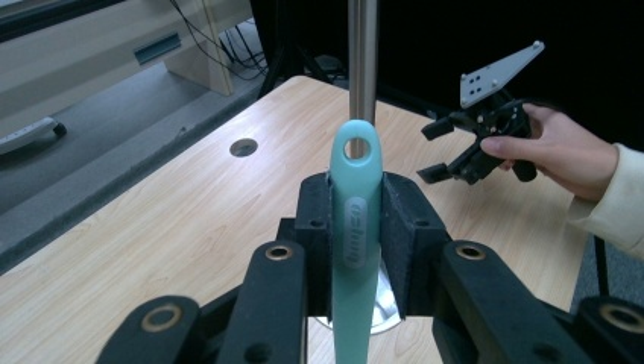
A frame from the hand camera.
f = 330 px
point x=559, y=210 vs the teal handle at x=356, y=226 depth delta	34 centimeters.
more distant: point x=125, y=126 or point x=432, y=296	Point x=125, y=126.
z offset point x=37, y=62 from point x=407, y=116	52 centimeters.
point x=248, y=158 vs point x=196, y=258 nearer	Point x=196, y=258.
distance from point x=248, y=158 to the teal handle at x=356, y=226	48 centimeters.
